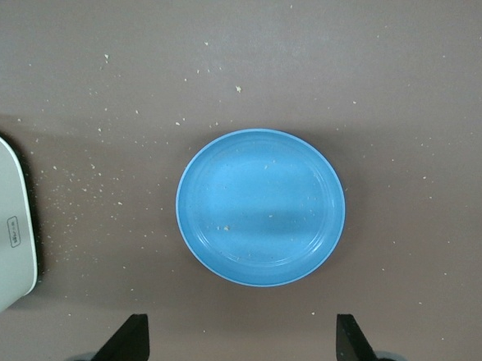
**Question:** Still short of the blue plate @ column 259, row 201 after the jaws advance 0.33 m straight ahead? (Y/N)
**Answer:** N

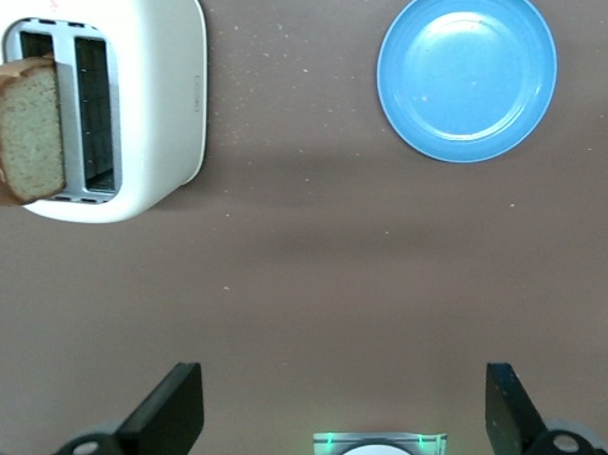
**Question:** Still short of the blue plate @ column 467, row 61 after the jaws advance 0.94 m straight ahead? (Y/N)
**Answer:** N

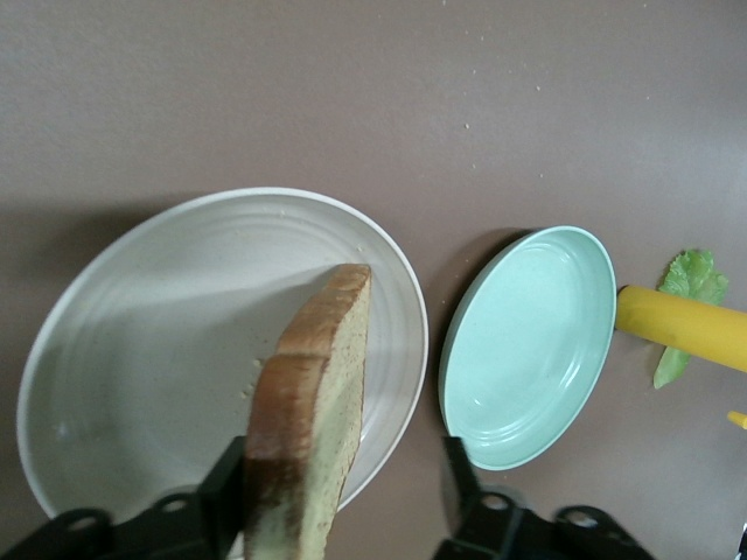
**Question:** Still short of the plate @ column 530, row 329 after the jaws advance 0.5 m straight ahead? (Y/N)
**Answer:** N

